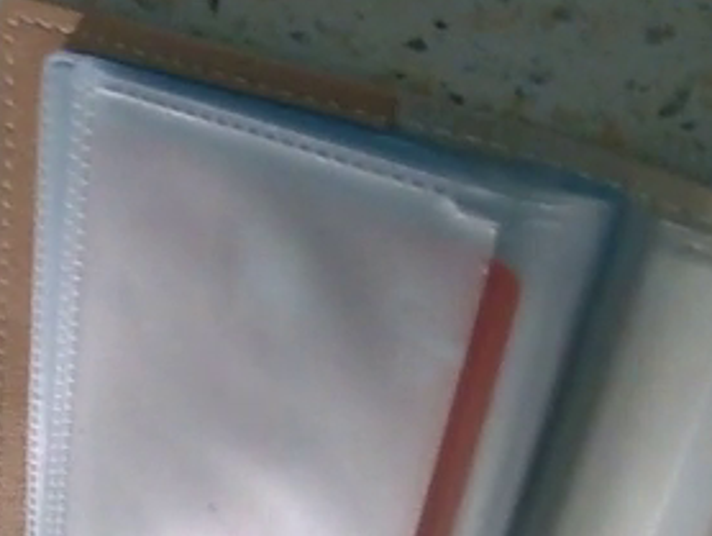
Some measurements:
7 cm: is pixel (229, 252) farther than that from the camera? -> Yep.
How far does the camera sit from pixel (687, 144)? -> About 9.7 cm.
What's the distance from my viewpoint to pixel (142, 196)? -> About 11.2 cm.
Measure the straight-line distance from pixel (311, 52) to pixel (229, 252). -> About 2.5 cm.
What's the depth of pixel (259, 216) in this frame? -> About 10.3 cm.
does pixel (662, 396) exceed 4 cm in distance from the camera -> Yep.
